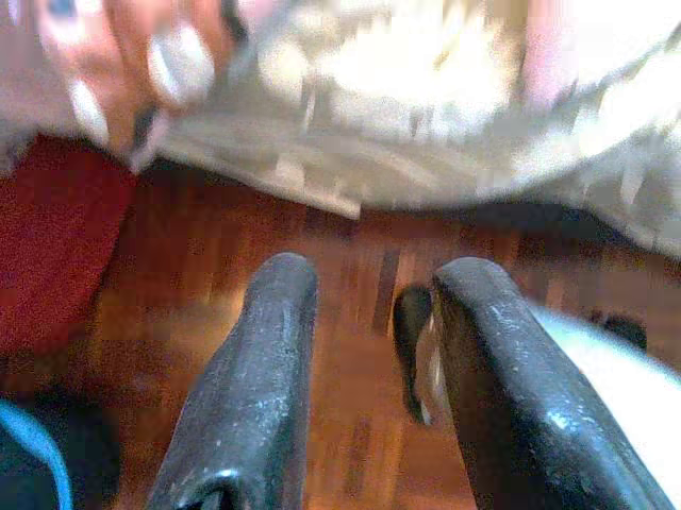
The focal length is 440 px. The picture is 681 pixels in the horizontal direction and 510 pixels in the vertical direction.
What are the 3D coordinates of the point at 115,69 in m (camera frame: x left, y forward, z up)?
(0.101, 0.189, 0.083)

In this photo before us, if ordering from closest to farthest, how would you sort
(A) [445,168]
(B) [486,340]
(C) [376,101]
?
(B) [486,340], (C) [376,101], (A) [445,168]

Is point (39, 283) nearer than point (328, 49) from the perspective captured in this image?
No

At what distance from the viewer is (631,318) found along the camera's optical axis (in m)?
0.603

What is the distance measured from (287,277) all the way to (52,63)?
7.14 inches

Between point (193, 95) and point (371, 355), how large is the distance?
0.487 metres

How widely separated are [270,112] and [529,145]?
0.496 ft

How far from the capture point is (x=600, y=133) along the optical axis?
223 millimetres

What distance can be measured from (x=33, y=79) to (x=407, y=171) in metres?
0.230

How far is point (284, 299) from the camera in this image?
7.5 cm

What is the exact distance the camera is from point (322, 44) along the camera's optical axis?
0.208 m

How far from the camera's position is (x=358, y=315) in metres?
0.624

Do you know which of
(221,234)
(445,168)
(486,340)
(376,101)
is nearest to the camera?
(486,340)

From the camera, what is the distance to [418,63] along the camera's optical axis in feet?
0.683

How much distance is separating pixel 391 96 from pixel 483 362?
0.185m

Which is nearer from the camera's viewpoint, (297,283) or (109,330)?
(297,283)

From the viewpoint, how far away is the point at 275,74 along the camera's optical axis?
22.2 centimetres

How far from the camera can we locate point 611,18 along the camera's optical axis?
16.5 cm

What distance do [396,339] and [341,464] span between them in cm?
20.9

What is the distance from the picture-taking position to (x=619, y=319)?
60.4 cm

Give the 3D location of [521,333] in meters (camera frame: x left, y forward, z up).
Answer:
(-0.028, 0.066, -0.012)

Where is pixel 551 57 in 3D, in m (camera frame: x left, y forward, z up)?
(-0.090, 0.180, 0.084)

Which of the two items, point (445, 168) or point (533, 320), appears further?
point (445, 168)
